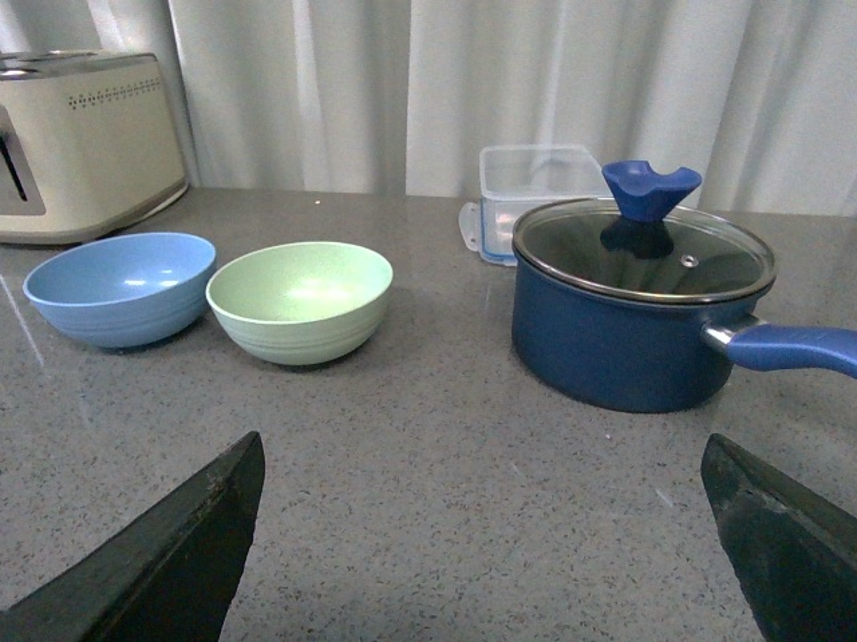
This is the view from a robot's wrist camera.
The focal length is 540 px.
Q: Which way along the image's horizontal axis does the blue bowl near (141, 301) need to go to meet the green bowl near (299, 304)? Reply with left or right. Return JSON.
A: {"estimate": "right"}
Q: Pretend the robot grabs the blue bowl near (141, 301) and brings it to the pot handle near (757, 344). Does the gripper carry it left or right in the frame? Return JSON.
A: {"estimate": "right"}
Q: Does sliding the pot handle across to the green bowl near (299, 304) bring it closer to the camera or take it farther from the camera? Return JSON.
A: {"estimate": "farther"}
